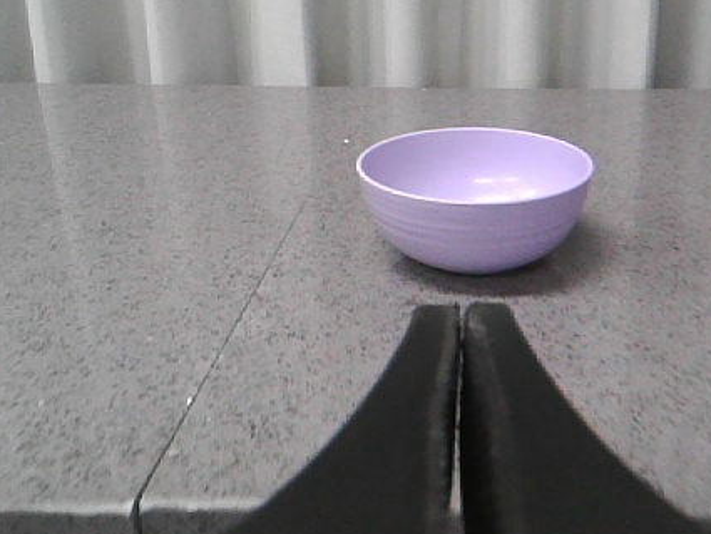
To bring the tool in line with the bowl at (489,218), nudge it right.
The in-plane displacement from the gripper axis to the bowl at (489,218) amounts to 1.5 centimetres right and 10.2 centimetres down.
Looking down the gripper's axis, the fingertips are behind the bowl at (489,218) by 26.6 centimetres.
